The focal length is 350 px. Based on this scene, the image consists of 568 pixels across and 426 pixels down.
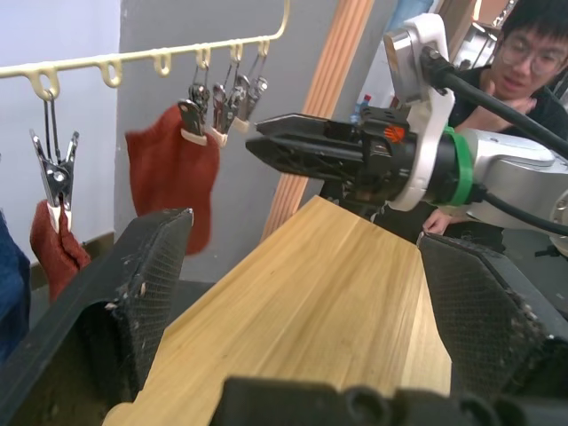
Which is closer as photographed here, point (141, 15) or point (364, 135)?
point (364, 135)

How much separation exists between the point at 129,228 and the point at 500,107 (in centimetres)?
18.5

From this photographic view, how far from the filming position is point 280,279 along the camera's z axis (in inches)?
18.83

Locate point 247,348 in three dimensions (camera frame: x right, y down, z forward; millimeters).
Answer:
(-39, 142, 375)

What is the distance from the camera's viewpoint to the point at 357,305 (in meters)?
0.46

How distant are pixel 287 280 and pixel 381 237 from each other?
0.22 meters

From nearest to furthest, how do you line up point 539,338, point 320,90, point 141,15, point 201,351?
point 539,338, point 201,351, point 320,90, point 141,15

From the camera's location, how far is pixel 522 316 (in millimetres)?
64

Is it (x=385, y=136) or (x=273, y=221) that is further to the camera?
(x=273, y=221)

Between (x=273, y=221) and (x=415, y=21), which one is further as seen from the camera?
(x=273, y=221)

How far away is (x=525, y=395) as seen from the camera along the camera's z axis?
0.06m

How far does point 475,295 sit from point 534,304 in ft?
0.04

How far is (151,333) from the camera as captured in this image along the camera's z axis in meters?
0.07

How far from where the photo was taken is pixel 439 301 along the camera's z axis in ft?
0.31

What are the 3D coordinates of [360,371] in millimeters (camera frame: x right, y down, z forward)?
(84, 168, 377)

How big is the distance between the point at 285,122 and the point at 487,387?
0.19 metres

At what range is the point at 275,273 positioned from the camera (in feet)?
1.59

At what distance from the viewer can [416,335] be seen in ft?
1.43

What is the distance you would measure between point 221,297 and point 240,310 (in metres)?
0.03

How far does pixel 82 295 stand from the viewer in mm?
61

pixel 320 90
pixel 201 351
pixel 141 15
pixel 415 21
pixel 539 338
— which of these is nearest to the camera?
pixel 539 338

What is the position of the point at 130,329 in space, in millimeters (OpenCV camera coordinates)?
(-28, 20, 62)

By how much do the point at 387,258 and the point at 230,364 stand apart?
1.038ft
